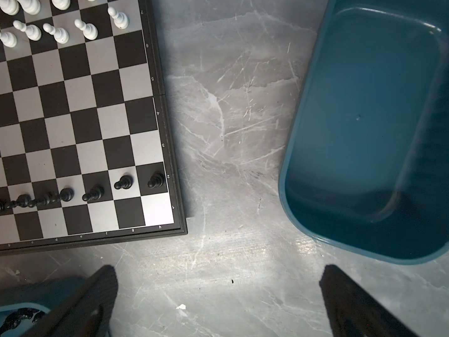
**Coming at the white pawn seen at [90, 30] from the side nearest the gripper: is that from the right or left in the image?**
Right.

**From the viewpoint of someone looking out from the camera, is the white pawn on their left or right?**
Left.

**Which half of a non-mirrored copy of this photo contains the part of the board seen at [50, 114], left or right?**
Left.

**Would a gripper starting at the right edge of the image have less or more risk of hitting the board seen at [50, 114] than one at the left edge?**
Less.

